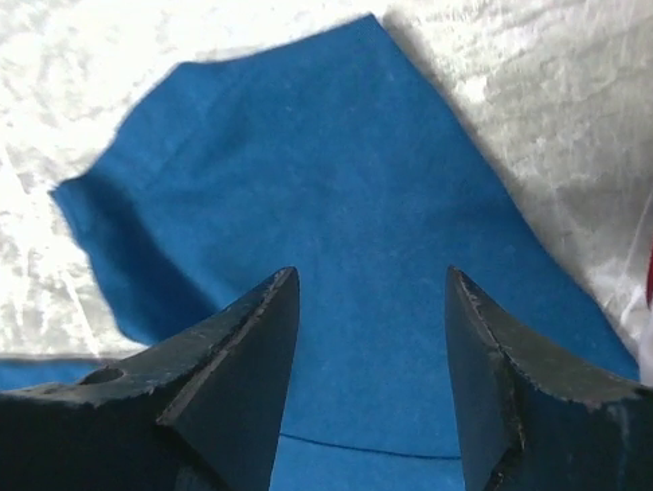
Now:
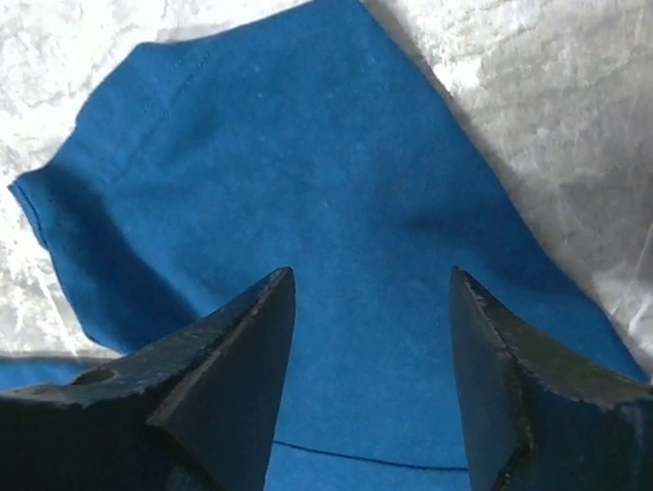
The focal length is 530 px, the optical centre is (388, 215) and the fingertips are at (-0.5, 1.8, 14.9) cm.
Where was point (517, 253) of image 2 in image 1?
[519, 251]
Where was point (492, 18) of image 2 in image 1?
[496, 42]
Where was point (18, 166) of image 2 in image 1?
[55, 175]
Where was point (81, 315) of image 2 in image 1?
[115, 311]
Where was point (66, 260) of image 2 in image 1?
[102, 260]
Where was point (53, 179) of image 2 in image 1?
[90, 186]
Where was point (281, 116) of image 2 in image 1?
[306, 127]
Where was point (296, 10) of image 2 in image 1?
[324, 34]
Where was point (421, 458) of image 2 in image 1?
[430, 448]
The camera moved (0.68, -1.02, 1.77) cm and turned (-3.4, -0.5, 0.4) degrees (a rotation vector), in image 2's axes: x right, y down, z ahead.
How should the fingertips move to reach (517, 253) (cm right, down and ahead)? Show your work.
Same point in image 1: (519, 251)
Lens distortion: small
Corrected for the turn = (519, 251) rotated by (3.4, 0.5, -0.4) degrees = (524, 219)
Parallax in y = 219 - 253 = -34 px
Pixels from centre = 219 - 215 = 4 px
Depth = (focal length · move down - pixels from centre · move ahead) / parallax = (530 · (-1.02) - 4 · 1.77) / (-34) = (-540.6 - 7.08) / (-34) = -547.68 / (-34) = 16.1 cm
Right of the camera = (x - centre x) · depth / focal length = (517 - 388) · 16.1 / 530 = 3.9 cm
Down from the camera = (y - centre y) · depth / focal length = (253 - 215) · 16.1 / 530 = 1.2 cm
From the fingertips = (right, down, depth) - fingertips = (3.9, 1.2, 16.1) - (-0.5, 1.8, 14.9) = (4.4, -0.6, 1.2) cm
Between the fingers? maybe
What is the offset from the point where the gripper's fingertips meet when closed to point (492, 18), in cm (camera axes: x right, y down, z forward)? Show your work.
Same point in image 1: (496, 42)
Lens distortion: small, but there's too little parallax to triangulate reliably
Depth ≈ 14.4 cm
Right of the camera = (x - centre x) · depth / focal length = (492 - 388) · 14.4 / 530 = 2.8 cm
Down from the camera = (y - centre y) · depth / focal length = (18 - 215) · 14.4 / 530 = -5.4 cm
From the fingertips = (right, down, depth) - fingertips = (2.8, -5.4, 14.4) - (-0.5, 1.8, 14.9) = (3.3, -7.2, -0.5) cm
Between the fingers? no
